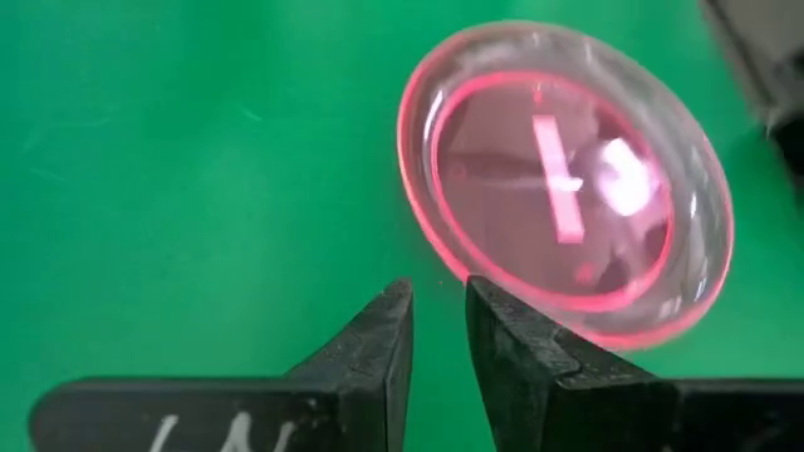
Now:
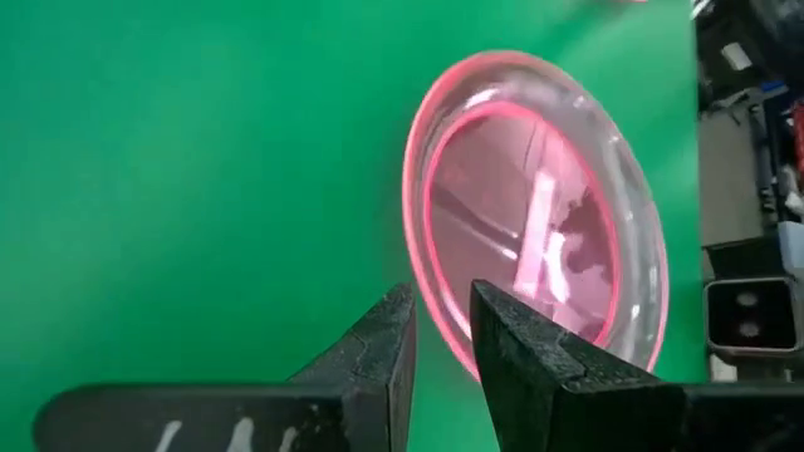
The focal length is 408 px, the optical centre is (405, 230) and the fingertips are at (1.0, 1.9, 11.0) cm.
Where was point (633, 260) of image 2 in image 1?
[670, 151]
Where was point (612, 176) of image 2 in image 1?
[610, 89]
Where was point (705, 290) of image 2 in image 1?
[768, 134]
